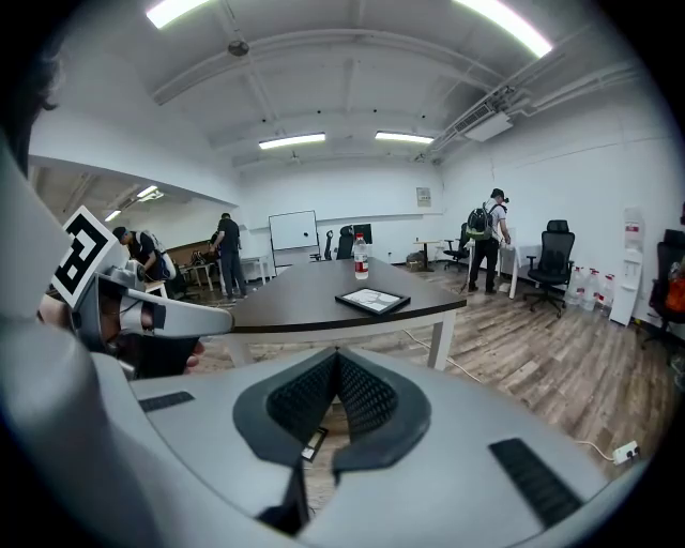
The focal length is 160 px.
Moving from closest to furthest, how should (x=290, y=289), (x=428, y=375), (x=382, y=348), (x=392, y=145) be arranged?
(x=428, y=375) → (x=290, y=289) → (x=382, y=348) → (x=392, y=145)

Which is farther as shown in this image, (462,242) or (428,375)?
(462,242)

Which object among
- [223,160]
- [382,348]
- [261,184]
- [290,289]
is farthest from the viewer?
[261,184]

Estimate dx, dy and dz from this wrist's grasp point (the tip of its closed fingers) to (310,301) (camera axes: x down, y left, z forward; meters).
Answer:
(0.060, 0.095, 0.456)

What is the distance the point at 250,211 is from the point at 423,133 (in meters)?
4.722

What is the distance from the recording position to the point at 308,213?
3928 mm

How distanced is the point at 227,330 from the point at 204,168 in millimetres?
3935

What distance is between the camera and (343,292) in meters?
0.624

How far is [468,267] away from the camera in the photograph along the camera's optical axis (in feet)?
11.272

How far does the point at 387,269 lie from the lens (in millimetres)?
970

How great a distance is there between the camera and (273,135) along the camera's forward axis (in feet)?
8.758

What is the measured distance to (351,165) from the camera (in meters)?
3.831

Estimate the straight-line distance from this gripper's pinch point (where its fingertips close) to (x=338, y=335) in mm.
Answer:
351

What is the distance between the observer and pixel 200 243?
370.5 centimetres

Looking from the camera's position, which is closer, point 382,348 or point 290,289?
point 290,289

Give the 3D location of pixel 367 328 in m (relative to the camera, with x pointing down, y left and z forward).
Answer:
(0.163, -0.078, 0.430)

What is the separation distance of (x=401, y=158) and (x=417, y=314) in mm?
4954

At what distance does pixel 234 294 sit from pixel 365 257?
11.159 ft

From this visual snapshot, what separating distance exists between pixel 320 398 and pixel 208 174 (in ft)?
13.310

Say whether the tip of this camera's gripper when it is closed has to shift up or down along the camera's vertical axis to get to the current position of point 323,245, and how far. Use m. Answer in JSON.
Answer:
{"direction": "up", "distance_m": 0.678}

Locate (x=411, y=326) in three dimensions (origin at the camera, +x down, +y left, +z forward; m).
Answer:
(0.174, -0.218, 0.451)

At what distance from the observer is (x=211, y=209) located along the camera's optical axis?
3584 mm

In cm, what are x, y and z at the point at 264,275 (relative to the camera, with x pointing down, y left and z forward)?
(16.5, 203.2, 415.7)

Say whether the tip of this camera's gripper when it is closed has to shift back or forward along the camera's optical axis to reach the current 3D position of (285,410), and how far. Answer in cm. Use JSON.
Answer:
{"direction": "back", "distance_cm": 5.0}

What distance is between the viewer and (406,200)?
407.2cm

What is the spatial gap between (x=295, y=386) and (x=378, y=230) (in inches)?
173.46
